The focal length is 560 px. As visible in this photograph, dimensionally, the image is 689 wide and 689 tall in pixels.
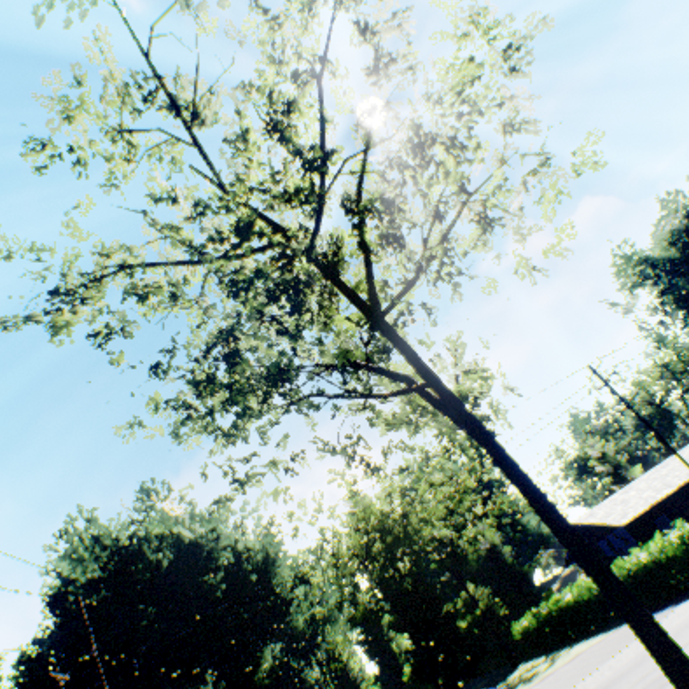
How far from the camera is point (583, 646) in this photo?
123 ft

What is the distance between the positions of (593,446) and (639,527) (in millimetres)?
40162

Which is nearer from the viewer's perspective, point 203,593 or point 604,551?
point 604,551

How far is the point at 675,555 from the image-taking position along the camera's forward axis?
3050cm

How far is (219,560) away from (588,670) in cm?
3738

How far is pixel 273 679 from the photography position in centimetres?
5140

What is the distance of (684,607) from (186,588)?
4273 centimetres

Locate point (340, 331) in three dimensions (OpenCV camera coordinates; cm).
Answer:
(-18, -43, 1838)

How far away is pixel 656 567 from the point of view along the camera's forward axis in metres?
32.1

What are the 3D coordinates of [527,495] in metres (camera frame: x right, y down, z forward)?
(4.48, 3.74, 13.94)

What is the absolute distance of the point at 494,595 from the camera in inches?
2780

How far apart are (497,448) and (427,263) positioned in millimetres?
5198

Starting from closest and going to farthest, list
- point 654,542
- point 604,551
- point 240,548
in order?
1. point 654,542
2. point 604,551
3. point 240,548

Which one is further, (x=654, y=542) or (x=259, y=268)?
(x=654, y=542)

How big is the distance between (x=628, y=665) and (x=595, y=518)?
21469 mm

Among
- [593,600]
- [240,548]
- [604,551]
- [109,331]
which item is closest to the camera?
[109,331]

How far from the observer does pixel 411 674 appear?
56097 millimetres

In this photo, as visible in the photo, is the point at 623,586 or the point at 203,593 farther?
the point at 203,593

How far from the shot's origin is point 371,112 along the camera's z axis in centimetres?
1431

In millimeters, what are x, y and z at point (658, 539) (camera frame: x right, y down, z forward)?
(17297, 10792, 31417)

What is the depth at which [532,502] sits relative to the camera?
45.5ft

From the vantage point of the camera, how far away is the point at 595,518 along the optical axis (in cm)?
4293

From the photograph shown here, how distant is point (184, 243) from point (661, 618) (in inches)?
1150
